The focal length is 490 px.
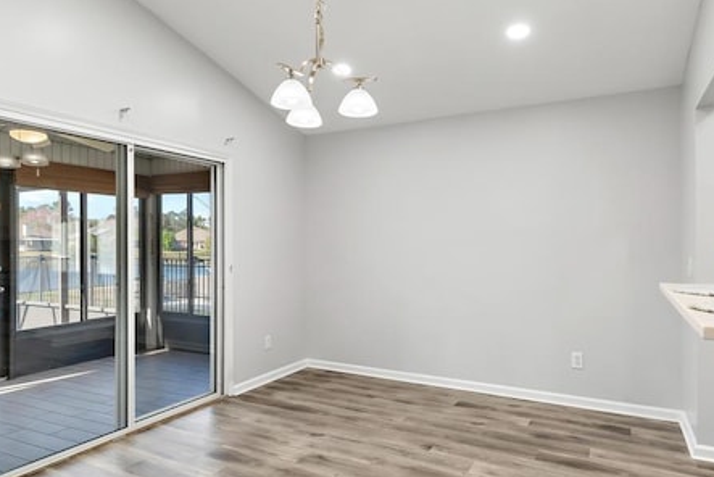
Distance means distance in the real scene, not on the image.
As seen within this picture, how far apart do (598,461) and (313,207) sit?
352 cm

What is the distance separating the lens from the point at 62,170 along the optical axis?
10.5ft

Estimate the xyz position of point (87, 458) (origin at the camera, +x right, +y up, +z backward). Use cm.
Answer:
(-170, -139, -301)

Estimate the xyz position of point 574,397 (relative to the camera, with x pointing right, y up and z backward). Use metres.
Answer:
(1.81, -1.33, -4.10)

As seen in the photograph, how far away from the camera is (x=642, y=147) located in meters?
3.92

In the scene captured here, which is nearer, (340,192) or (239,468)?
(239,468)

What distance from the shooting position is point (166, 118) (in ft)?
12.5

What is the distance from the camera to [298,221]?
5339 mm

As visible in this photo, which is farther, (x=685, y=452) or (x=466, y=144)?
(x=466, y=144)

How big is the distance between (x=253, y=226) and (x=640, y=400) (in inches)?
141

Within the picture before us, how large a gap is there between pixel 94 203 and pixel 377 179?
2.62 metres

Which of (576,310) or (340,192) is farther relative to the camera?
(340,192)

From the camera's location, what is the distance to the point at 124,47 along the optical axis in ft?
11.4

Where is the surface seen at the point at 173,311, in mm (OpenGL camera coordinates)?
(-1531, -615, -4048)

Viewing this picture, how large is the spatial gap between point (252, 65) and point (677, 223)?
11.7 feet

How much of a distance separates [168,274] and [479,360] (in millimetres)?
2815

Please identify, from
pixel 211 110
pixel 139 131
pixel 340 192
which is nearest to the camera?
pixel 139 131

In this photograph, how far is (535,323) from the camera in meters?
4.25

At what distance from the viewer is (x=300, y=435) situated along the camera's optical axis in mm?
3432

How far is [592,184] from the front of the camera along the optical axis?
4.08m

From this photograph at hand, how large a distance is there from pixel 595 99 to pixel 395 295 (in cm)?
243

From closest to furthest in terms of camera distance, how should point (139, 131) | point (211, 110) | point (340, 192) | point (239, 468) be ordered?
point (239, 468)
point (139, 131)
point (211, 110)
point (340, 192)

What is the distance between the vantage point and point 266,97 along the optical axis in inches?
183
